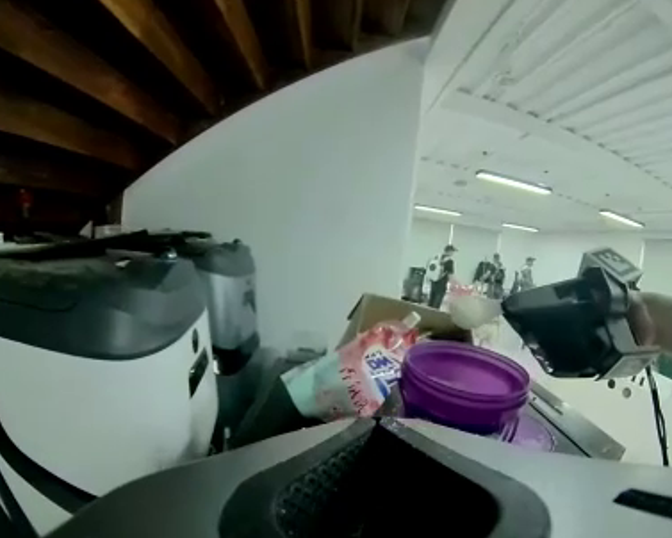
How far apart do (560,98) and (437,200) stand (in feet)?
10.052

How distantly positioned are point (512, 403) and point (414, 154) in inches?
59.76

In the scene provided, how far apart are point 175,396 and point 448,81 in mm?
2177

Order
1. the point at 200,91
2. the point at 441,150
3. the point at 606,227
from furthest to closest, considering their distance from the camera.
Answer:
the point at 606,227
the point at 441,150
the point at 200,91

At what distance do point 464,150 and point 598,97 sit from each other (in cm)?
168.8

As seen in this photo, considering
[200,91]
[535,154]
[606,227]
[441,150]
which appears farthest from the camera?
[606,227]

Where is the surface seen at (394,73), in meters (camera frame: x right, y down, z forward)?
(0.317, -1.169, 1.392)

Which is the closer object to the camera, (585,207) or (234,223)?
(234,223)

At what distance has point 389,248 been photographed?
1.547 meters

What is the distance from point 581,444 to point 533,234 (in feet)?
19.476

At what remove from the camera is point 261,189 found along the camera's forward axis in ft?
4.765

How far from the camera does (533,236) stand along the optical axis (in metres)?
4.797

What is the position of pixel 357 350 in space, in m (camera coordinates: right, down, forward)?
(0.034, 0.137, 0.440)

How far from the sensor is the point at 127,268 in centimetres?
40.6

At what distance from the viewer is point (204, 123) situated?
136.3 centimetres

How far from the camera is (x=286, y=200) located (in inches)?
57.80

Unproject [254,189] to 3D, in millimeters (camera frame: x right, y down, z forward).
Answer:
(-453, -434, 1450)

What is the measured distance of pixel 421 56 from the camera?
4.525ft

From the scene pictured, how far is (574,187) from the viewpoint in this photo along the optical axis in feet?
9.970

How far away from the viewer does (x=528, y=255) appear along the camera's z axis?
4871 mm

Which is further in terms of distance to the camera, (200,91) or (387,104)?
(387,104)

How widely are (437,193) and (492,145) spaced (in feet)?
5.962

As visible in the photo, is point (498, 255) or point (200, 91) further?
point (498, 255)
